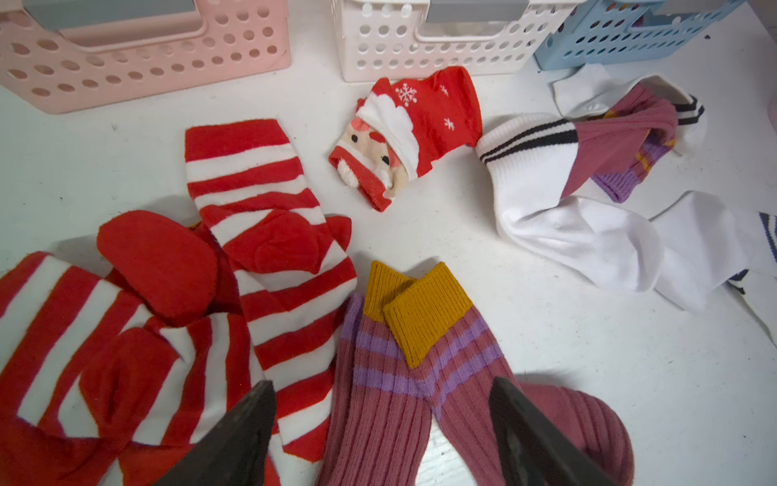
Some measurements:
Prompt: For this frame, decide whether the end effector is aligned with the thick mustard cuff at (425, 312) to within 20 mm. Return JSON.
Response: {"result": false}

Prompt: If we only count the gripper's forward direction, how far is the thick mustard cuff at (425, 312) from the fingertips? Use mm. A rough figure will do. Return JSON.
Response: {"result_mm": 94}

